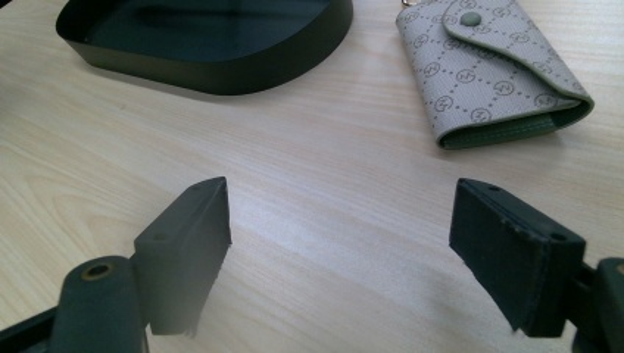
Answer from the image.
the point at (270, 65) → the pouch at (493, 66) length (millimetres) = 127
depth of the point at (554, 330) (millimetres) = 68
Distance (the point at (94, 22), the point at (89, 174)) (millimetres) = 221
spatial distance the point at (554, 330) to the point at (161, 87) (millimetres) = 271
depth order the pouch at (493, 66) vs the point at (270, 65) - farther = point at (270, 65)
